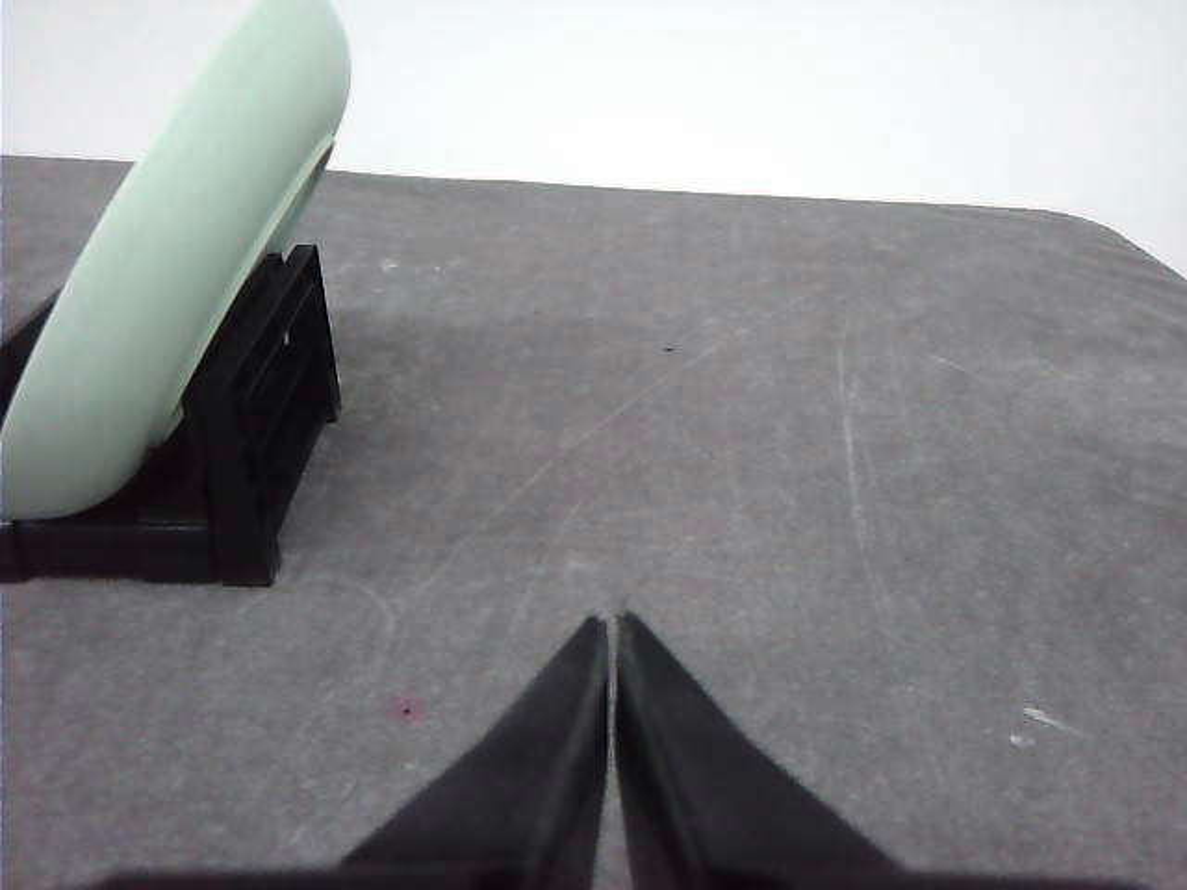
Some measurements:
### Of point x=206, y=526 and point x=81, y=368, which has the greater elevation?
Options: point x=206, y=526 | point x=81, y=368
point x=81, y=368

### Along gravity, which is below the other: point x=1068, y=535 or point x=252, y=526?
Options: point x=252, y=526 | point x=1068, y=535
point x=1068, y=535

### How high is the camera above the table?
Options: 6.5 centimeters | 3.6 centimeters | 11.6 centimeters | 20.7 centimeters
20.7 centimeters

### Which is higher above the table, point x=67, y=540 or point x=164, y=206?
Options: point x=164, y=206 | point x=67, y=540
point x=164, y=206

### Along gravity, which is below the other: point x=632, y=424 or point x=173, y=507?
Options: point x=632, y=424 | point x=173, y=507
point x=632, y=424

